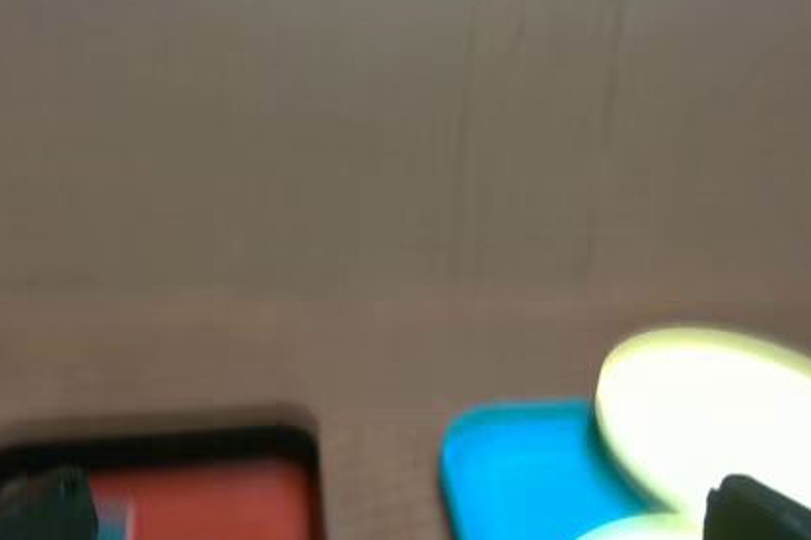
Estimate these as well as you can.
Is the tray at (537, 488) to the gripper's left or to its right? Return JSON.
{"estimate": "right"}

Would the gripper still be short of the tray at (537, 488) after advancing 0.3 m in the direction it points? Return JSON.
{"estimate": false}

